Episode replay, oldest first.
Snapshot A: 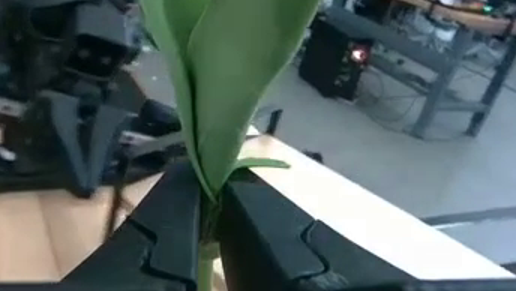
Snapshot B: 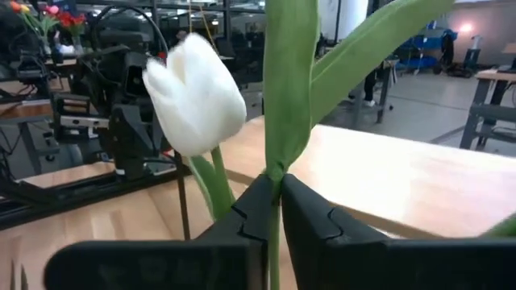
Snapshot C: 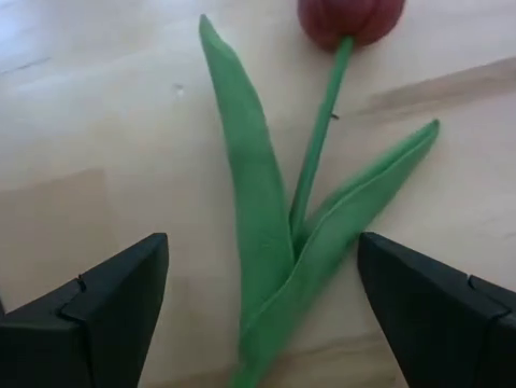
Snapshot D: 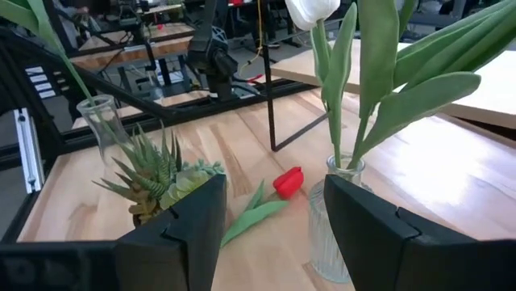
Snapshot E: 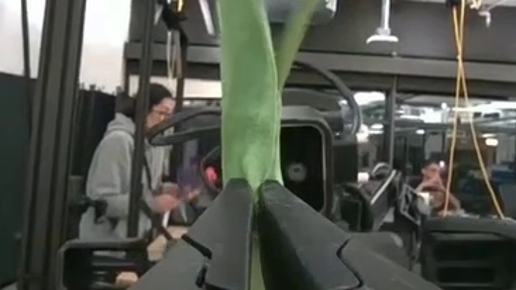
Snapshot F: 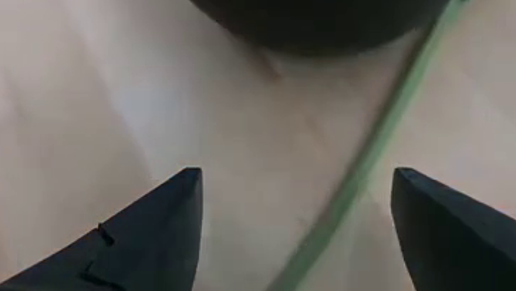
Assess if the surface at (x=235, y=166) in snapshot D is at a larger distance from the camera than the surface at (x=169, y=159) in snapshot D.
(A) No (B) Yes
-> (B) Yes
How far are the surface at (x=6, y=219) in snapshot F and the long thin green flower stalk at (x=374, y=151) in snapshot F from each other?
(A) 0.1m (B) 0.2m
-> (A) 0.1m
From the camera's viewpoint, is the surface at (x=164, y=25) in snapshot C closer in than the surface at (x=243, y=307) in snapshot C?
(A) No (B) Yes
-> (A) No
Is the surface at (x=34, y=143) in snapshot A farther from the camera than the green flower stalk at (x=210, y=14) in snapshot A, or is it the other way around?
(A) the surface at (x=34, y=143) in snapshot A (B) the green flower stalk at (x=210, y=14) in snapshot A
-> (A) the surface at (x=34, y=143) in snapshot A
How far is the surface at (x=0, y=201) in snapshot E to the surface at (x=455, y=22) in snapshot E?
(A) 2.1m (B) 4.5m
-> (B) 4.5m
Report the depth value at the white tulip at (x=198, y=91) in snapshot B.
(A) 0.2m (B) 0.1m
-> (B) 0.1m
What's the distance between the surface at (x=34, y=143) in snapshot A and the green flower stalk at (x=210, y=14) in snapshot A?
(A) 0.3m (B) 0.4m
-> (A) 0.3m
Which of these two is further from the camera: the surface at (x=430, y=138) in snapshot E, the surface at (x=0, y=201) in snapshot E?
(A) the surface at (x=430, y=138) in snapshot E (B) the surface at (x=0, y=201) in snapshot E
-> (A) the surface at (x=430, y=138) in snapshot E
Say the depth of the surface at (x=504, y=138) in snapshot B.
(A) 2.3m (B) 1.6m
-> (A) 2.3m
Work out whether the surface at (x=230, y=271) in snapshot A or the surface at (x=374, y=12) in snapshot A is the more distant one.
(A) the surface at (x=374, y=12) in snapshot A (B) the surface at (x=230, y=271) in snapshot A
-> (A) the surface at (x=374, y=12) in snapshot A
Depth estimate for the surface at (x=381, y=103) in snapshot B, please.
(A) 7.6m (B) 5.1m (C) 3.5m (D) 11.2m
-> (C) 3.5m
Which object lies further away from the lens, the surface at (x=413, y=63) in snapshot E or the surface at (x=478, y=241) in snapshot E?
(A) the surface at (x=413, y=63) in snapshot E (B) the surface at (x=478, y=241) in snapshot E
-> (A) the surface at (x=413, y=63) in snapshot E
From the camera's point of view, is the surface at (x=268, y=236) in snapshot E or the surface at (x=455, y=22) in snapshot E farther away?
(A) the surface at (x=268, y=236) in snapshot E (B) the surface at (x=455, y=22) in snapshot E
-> (B) the surface at (x=455, y=22) in snapshot E
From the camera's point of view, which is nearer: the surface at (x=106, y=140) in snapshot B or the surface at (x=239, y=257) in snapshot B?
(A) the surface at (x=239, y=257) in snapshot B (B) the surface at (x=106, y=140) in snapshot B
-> (A) the surface at (x=239, y=257) in snapshot B
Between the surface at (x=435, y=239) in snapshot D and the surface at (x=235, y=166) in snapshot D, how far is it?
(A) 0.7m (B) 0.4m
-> (B) 0.4m
